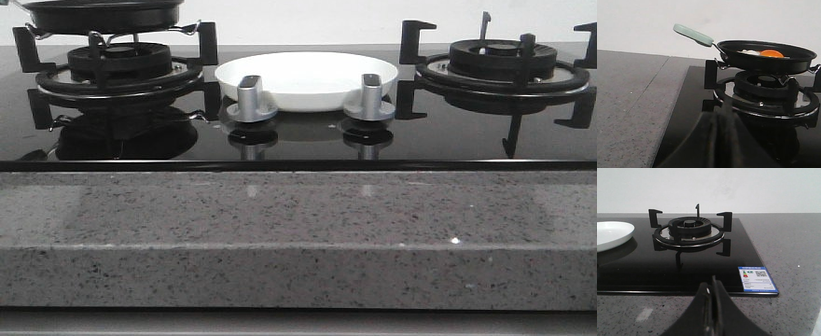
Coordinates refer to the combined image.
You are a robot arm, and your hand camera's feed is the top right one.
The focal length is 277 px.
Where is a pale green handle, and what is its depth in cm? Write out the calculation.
Pixel: (693, 35)
Opposite edges: (674, 25), (712, 44)
Apparent size = √((712 - 674)² + (44 - 25)²) = 42 px
Real size ≈ 6.4 cm
Depth = focal length × real size / apparent size = 277 × 6.4 / 42 = 42.2 cm
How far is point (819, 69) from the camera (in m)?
0.484
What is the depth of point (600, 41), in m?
0.722
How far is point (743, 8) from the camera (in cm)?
70.9
